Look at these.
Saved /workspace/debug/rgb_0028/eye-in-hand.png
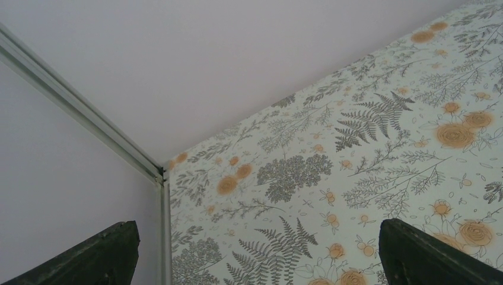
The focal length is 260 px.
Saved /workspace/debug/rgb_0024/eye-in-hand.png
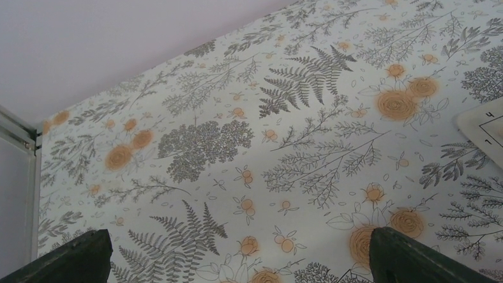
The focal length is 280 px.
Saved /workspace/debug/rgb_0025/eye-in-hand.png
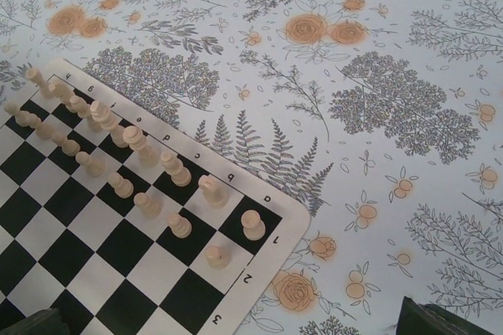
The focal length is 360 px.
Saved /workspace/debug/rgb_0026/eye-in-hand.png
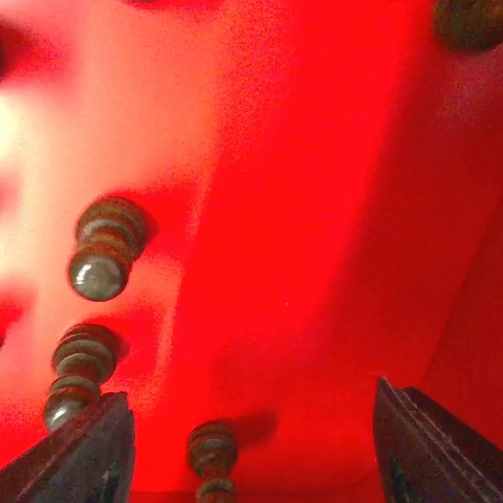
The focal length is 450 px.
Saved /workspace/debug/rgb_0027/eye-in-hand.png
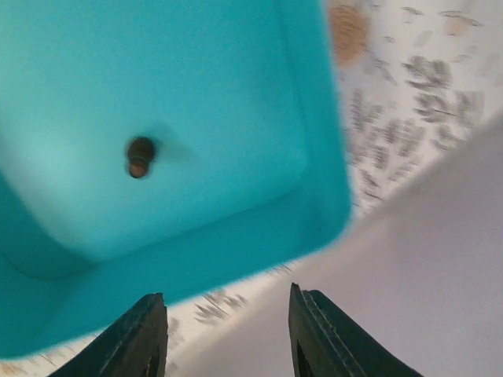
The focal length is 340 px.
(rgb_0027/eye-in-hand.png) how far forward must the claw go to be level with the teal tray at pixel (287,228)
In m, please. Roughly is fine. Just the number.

0.09

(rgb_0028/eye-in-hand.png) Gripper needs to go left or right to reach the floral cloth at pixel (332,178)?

right

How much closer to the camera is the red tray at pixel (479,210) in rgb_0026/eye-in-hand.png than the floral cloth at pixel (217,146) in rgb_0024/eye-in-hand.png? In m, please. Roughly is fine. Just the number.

0.24

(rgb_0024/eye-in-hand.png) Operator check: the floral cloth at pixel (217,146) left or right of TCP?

left

